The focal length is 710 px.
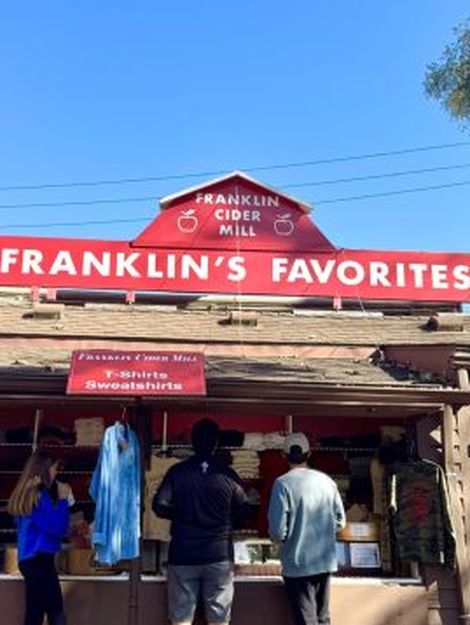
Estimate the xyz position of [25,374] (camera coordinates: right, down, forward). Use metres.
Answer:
(-1.88, 0.55, 6.30)

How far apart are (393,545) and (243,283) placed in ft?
12.3

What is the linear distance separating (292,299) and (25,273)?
394cm

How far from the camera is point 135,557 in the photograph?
6030 millimetres

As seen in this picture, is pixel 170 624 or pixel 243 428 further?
pixel 243 428

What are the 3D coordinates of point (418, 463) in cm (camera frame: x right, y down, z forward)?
(174, 144, 675)

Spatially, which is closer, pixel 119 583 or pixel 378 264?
pixel 119 583

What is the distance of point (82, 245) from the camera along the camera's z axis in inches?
366

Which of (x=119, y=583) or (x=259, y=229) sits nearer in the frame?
(x=119, y=583)

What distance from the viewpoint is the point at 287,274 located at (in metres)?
9.24

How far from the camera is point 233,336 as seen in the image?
29.9ft

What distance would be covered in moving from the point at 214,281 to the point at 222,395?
287 centimetres

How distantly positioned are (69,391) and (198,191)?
4.13m

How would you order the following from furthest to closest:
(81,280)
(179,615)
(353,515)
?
(81,280)
(353,515)
(179,615)

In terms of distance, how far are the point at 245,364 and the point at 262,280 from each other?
1848 mm

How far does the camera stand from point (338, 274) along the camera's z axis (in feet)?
31.2

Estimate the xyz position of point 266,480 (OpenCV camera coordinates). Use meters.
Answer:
(0.36, 1.96, 8.21)

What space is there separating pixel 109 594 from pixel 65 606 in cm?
38

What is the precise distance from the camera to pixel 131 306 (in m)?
10.0

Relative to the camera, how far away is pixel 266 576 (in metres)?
6.36

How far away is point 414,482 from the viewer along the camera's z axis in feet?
22.0

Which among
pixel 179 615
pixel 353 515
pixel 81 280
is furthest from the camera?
pixel 81 280

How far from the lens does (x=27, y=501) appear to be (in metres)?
5.67
